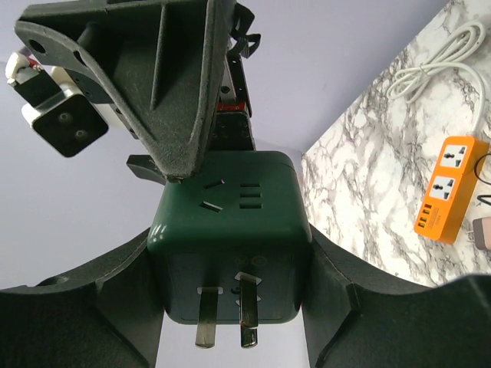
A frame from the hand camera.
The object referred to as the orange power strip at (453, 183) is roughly 0.158 m long.
